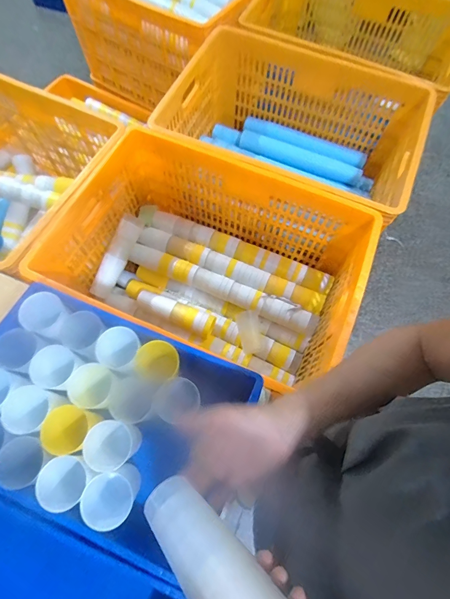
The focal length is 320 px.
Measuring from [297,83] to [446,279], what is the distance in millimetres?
1123

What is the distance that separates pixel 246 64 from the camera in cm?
104.6

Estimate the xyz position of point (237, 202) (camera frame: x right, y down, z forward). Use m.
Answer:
(0.036, -0.270, 0.899)

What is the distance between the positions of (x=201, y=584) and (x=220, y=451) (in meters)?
0.132

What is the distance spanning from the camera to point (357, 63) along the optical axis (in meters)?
0.928

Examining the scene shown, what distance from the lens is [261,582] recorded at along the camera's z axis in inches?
10.47

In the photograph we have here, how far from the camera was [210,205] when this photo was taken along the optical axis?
959mm

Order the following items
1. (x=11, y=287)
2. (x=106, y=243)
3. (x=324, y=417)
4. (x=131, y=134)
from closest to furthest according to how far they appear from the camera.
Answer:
(x=324, y=417) < (x=11, y=287) < (x=131, y=134) < (x=106, y=243)

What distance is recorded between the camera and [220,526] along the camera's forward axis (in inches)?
12.01

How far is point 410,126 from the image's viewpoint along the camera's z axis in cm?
100.7

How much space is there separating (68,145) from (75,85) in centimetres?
77.7

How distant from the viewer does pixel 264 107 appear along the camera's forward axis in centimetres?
111.9

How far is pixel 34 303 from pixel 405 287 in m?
1.522

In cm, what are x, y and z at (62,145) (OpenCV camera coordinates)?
(-51.4, -48.7, 102.3)

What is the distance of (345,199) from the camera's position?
74.3cm

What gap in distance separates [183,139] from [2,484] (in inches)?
29.61

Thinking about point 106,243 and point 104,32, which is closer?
point 106,243

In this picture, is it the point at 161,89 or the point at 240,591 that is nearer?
the point at 240,591

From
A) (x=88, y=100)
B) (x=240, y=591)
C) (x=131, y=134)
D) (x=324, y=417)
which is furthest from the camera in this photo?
(x=88, y=100)

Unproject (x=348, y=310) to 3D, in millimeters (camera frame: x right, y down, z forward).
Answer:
(257, 22, 672)

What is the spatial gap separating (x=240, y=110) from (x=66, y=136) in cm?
59.9

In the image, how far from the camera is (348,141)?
1101mm

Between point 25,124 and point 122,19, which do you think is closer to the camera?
point 25,124
